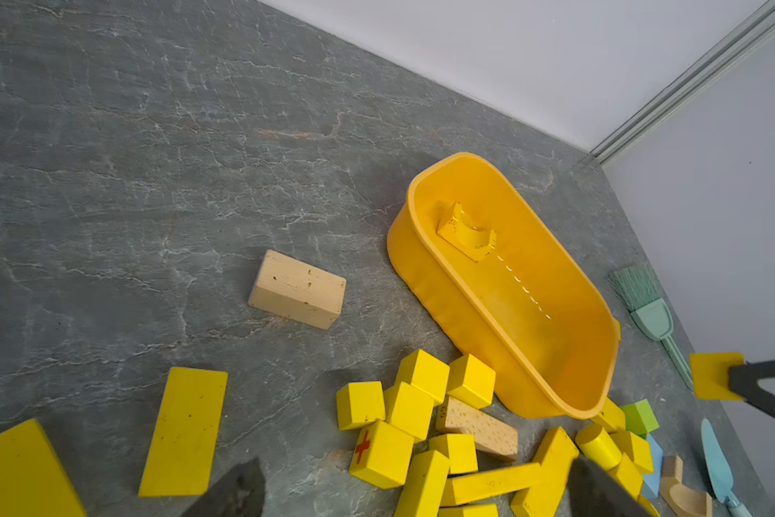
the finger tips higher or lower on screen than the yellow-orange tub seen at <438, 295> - lower
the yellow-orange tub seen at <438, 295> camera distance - 30.7 cm
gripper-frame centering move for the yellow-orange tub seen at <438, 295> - right 2.7 cm, down 6.3 cm
